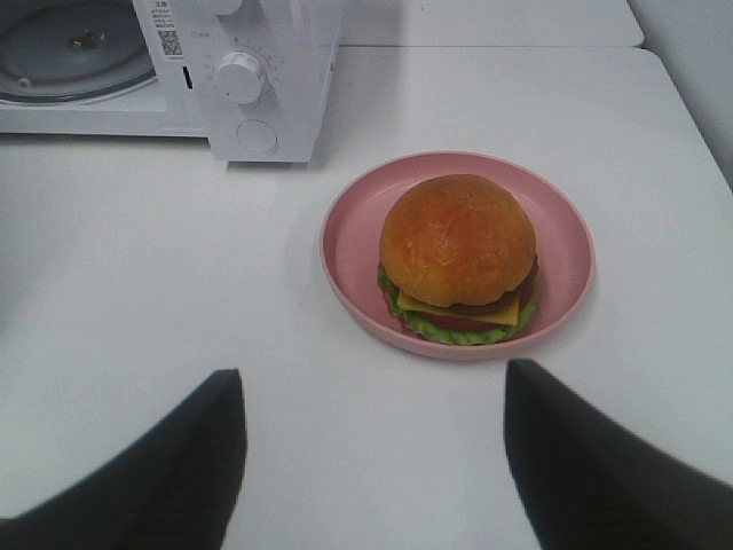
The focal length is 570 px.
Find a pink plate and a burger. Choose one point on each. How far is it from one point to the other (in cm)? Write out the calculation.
Pink plate: at (355, 220), depth ≈ 48.3 cm
Burger: at (459, 269), depth ≈ 34.7 cm
Difference in the image plane ≈ 7.6 cm
Depth difference = 48.3 − 34.7 = 13.6 cm
Total distance = √(difference in the image plane² + depth difference²) = √(7.6² + 13.6²) = 15.6 cm
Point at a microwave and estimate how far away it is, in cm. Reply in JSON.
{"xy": [233, 73], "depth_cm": 44.4}
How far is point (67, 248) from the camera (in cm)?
48.3
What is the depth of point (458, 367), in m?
0.401
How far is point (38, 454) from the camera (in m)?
0.365
